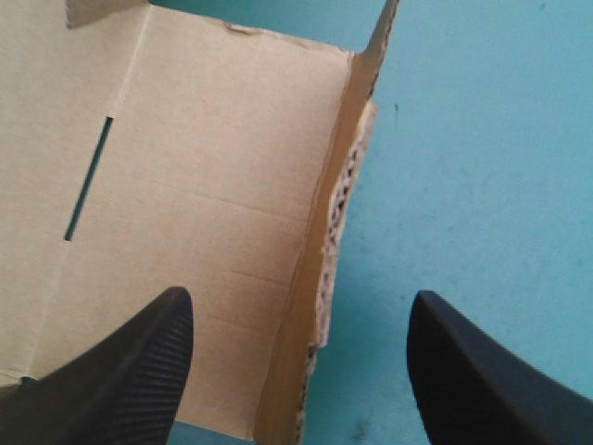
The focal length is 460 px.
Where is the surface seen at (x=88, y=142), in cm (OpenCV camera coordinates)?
(-9.7, -2.8, 21.7)

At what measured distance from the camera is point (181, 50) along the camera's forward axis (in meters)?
0.223

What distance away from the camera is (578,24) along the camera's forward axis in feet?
0.727

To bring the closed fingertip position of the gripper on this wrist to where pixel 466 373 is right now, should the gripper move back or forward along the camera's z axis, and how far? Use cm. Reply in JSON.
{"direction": "back", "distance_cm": 3.6}

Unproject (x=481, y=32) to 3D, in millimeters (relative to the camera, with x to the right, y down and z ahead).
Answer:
(89, -81, 222)

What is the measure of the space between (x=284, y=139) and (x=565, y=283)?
13.9cm

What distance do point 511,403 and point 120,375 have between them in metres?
0.063

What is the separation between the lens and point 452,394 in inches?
3.64

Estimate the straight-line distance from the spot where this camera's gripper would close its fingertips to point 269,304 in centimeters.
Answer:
8.1

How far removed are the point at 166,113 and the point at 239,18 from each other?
5.9 cm

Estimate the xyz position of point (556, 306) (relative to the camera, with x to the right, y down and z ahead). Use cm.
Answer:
(11.3, 4.6, 20.0)

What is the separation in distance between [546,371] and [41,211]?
0.765 feet

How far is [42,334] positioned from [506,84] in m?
0.239

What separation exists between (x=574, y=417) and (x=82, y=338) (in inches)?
7.54

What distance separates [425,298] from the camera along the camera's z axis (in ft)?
0.369

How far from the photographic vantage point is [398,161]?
212 mm

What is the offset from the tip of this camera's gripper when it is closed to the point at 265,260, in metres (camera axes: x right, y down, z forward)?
(-0.015, -0.005, 0.083)

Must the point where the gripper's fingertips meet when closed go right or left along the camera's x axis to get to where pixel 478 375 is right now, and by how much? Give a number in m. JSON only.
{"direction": "right", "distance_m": 0.031}

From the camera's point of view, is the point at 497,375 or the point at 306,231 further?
the point at 306,231

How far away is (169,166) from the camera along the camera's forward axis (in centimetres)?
21.4

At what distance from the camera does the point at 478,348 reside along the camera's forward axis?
0.296 feet

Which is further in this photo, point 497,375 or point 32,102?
point 32,102

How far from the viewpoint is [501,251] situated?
205 millimetres

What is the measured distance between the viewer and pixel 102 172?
0.701ft
